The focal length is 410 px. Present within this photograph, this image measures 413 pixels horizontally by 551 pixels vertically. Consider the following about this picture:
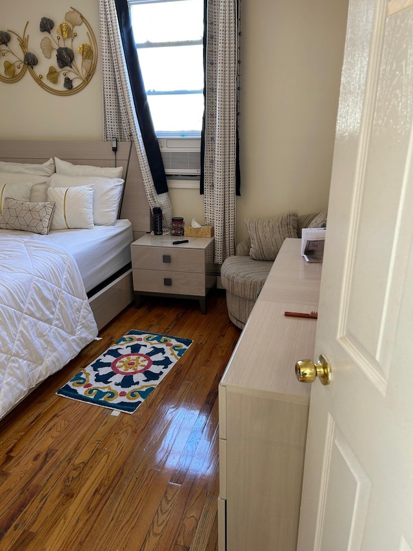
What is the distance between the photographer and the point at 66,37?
3293 millimetres

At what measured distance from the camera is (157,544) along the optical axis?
144 cm

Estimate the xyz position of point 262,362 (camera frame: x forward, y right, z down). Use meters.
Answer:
(1.22, 0.17, 0.26)

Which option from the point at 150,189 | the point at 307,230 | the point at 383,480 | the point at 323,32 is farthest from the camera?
the point at 150,189

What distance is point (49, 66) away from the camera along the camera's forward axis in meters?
3.42

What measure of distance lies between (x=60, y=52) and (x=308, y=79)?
201 cm

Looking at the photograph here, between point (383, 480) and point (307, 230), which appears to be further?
point (307, 230)

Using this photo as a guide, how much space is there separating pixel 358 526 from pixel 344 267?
1.45ft

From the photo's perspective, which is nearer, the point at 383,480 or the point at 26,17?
the point at 383,480

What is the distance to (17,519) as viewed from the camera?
1.52m

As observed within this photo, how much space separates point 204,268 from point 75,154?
1.53 meters

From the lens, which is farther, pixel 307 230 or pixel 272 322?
pixel 307 230

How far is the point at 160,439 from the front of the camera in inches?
75.8

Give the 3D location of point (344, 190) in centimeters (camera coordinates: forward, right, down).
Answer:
(69, 24, -14)

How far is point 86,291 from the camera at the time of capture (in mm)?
2730

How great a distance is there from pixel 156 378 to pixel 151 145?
1.91 meters

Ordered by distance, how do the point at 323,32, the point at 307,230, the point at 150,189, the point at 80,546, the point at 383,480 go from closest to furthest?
1. the point at 383,480
2. the point at 80,546
3. the point at 307,230
4. the point at 323,32
5. the point at 150,189

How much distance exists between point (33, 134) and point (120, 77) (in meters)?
1.07

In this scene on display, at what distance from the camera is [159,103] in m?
3.39

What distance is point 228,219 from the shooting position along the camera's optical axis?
3.32m

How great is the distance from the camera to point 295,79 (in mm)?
2986

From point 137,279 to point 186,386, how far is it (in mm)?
1188

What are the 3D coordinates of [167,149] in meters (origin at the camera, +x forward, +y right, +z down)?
(3.40, -0.33, -1.05)
